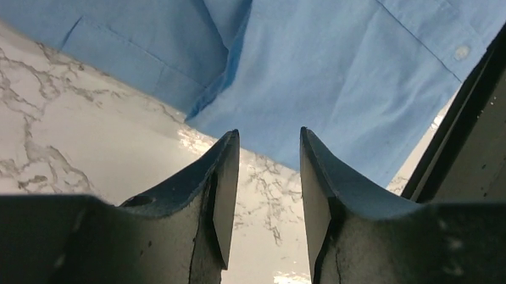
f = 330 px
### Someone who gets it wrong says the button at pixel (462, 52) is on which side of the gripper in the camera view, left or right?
left

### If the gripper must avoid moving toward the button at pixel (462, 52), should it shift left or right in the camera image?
left

